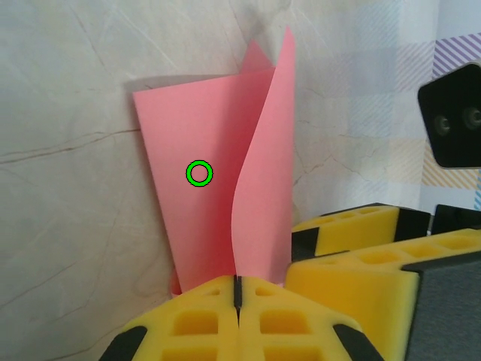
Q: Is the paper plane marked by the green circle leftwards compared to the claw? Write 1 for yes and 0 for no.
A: 1
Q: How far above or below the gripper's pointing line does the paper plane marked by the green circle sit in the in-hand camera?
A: 34mm up
